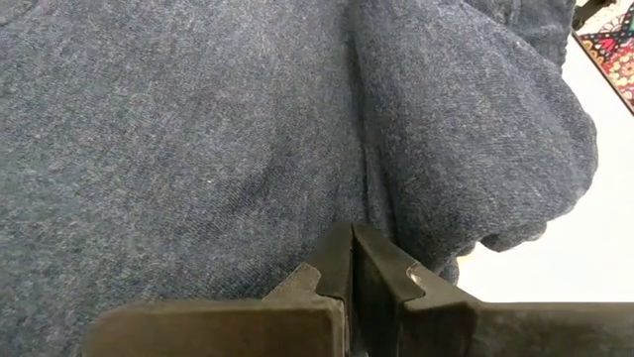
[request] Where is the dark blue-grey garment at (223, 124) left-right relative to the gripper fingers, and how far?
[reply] left: 4.0 centimetres
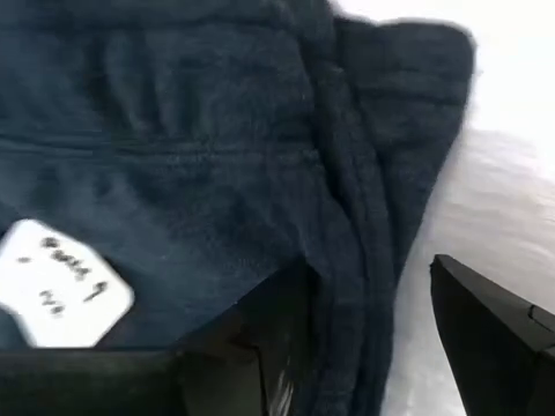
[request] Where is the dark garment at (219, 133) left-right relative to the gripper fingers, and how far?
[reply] left: 4.8 centimetres
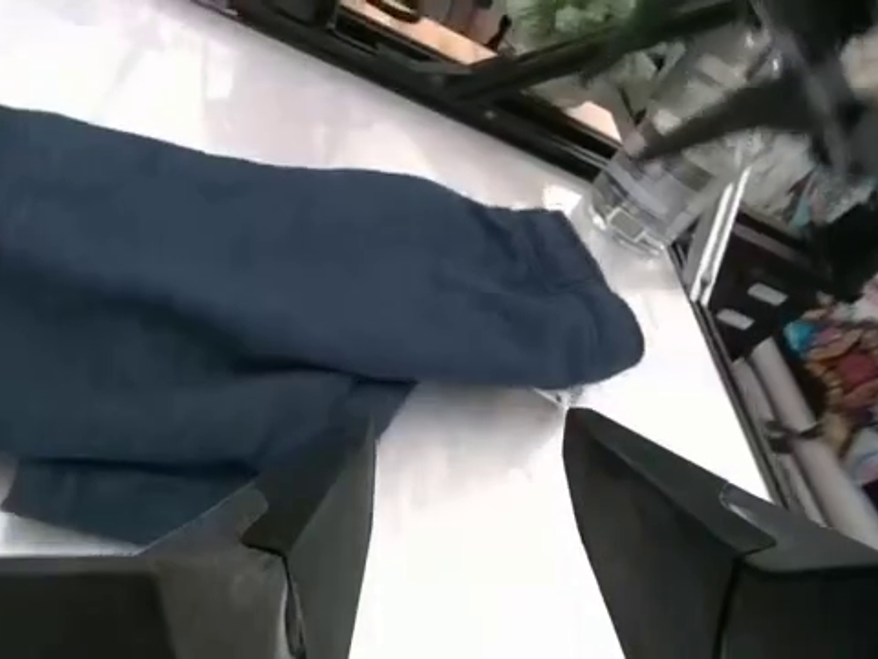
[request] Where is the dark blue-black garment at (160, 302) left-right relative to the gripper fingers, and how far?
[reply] left: 11.0 centimetres
